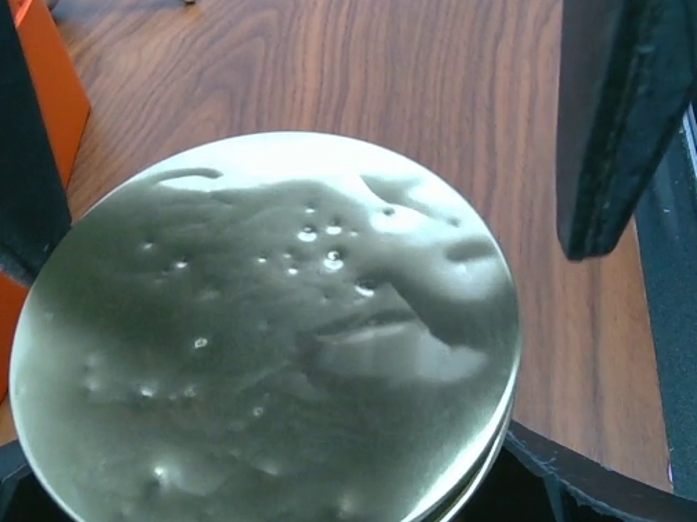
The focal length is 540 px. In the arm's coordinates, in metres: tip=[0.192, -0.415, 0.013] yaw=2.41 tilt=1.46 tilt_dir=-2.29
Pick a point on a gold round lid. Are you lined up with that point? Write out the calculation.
Gold round lid: pixel (267, 343)
Going straight down, the gripper lands at: (297, 401)
Error right in the image ≈ 0.005 m (measured parallel to the ground, though from here the point appears left of the landing spot)
Error up in the image ≈ -0.022 m (measured parallel to the ground, though from here the point appears above the landing spot)
Image right, in the arm's axes = (cos(yaw), sin(yaw)) = (cos(2.41), sin(2.41)) = (-0.744, 0.668)
Image up, in the arm's axes = (-sin(yaw), cos(yaw)) = (-0.668, -0.744)
Move = error right × image right + error up × image up = 0.005 × (-0.744, 0.668) + (-0.022) × (-0.668, -0.744) = (0.011, 0.020) m
New position = tip + move = (0.192, -0.415) + (0.011, 0.020) = (0.203, -0.395) m
Length of the move = √(0.011² + 0.020²) = 0.023 m
Lined up (within 0.02 m)? 0.023 ≥ 0.02, so no
